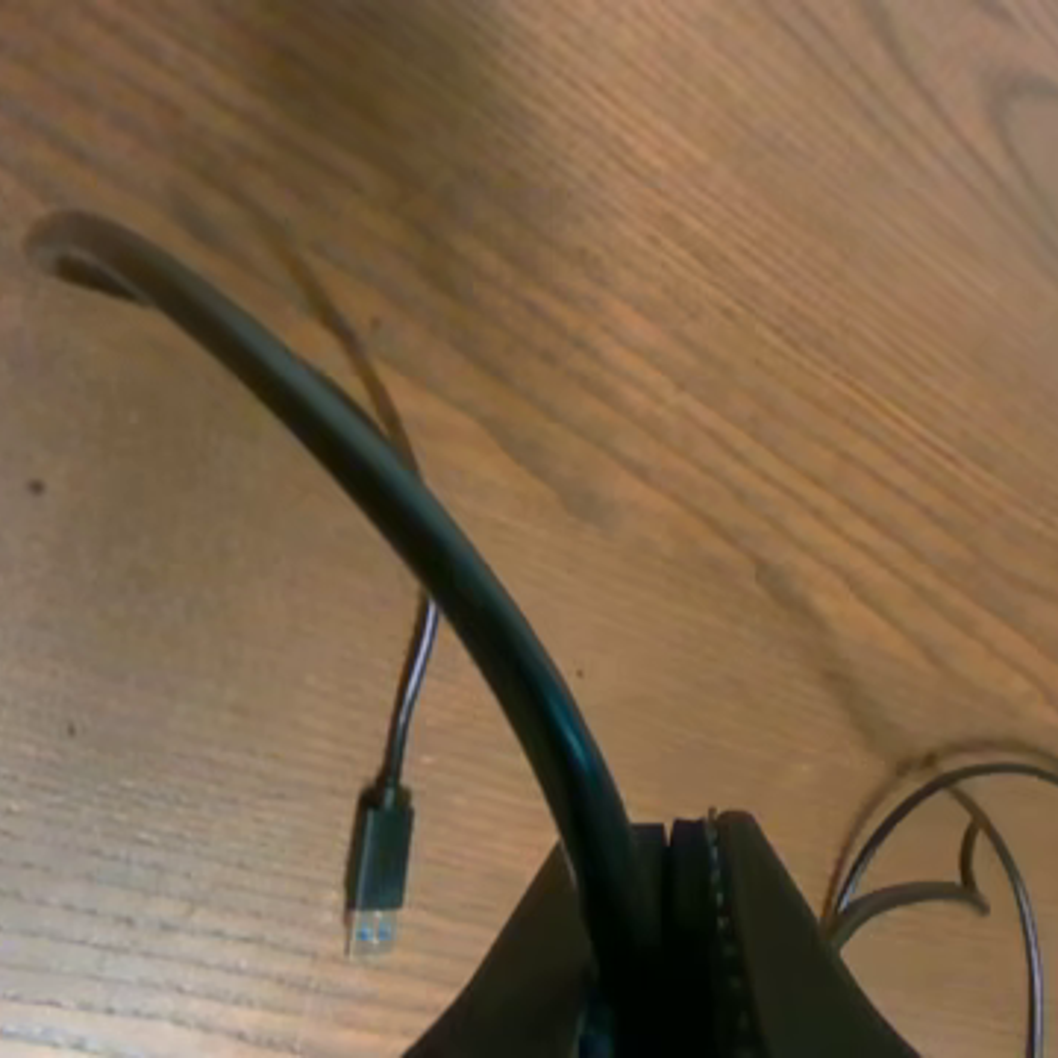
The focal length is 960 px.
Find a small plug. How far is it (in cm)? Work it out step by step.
Position in the image: (383, 812)
Edges: (367, 955), (386, 786)
Size in pixels = sqrt((386 - 367)**2 + (955 - 786)**2) = 170 px
Real size ~ 4.7 cm
Depth = focal length * real size / size in pixels = 960 * 4.7 / 170 = 26.5 cm
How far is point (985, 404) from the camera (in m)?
0.410
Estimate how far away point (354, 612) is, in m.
0.264
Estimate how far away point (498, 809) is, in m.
0.287
